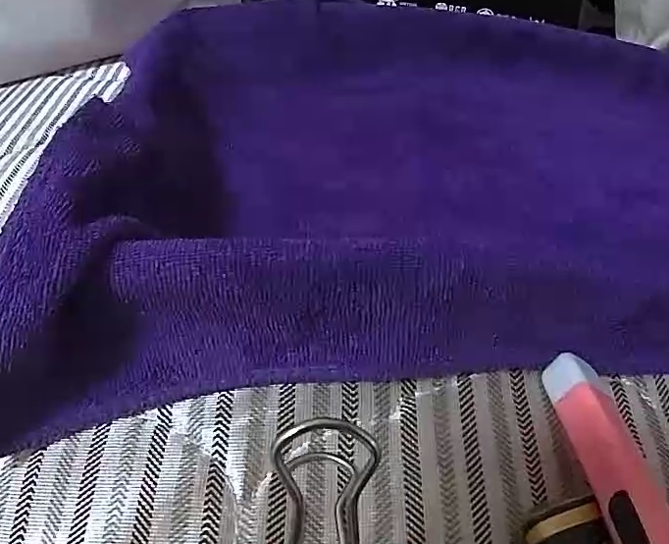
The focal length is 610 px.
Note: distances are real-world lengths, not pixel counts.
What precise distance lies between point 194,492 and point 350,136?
16.3cm

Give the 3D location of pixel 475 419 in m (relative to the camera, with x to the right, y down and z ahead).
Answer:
(0.036, 0.037, 0.149)

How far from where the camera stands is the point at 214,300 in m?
0.140

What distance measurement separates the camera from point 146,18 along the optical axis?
1.038 feet

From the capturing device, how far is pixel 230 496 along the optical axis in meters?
0.130

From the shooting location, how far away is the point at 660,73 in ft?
0.986

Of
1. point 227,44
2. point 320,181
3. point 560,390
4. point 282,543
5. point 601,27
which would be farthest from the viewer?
point 601,27

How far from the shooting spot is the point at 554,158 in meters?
0.246

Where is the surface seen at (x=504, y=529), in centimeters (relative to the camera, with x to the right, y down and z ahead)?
(4.0, 5.7, 12.5)

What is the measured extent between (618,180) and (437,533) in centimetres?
18.2

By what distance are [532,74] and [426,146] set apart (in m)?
0.108

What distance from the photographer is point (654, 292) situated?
0.142 meters

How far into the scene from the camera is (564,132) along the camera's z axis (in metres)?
0.267

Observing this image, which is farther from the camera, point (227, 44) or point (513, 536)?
point (227, 44)

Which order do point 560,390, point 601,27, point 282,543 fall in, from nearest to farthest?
1. point 282,543
2. point 560,390
3. point 601,27

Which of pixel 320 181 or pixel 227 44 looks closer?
pixel 320 181

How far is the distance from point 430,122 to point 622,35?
8.75 inches

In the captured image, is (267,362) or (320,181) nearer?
(267,362)

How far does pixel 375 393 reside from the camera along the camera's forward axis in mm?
154

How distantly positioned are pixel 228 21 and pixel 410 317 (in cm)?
20.8

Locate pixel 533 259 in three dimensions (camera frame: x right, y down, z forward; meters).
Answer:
(0.048, -0.004, 0.141)

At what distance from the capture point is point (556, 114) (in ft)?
0.920

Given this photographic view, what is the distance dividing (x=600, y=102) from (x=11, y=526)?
12.75 inches
